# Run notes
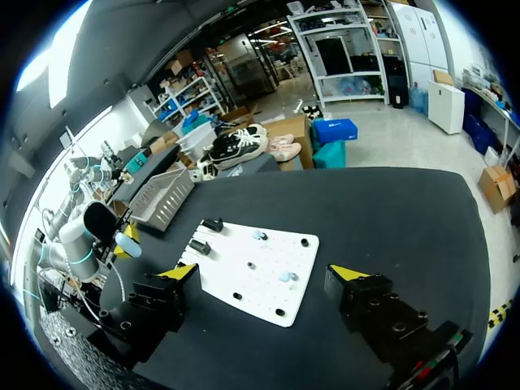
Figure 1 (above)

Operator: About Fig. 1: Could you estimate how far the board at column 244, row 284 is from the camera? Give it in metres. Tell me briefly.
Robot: Depth: 0.271 m.
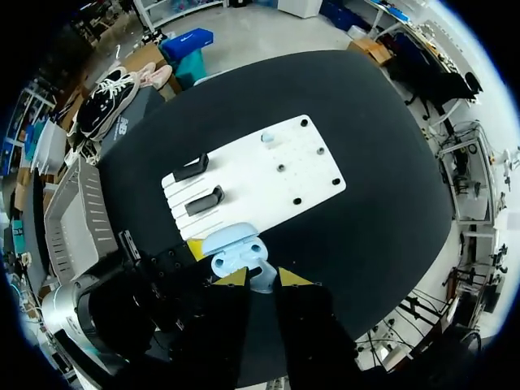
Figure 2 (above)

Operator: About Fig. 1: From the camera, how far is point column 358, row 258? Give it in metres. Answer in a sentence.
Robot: I'd estimate 0.230 m.
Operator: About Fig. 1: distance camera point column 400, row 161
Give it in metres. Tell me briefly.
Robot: 1.181 m, roughly.
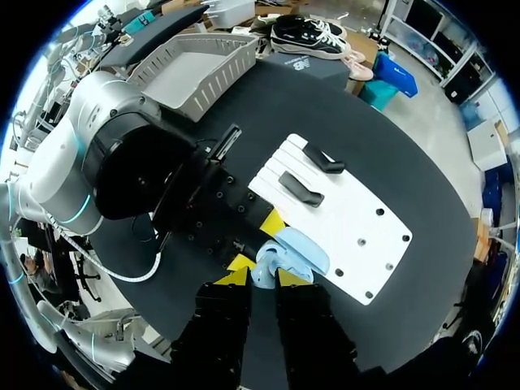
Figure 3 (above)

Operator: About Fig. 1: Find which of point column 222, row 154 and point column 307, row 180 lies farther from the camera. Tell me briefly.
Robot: Point column 222, row 154, I'd say.
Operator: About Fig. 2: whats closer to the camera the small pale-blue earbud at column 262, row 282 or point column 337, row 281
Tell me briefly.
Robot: Should be the small pale-blue earbud at column 262, row 282.
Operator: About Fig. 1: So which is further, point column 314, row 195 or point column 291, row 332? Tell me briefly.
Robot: Probably point column 314, row 195.
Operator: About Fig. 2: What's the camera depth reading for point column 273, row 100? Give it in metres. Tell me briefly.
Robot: Depth: 0.295 m.
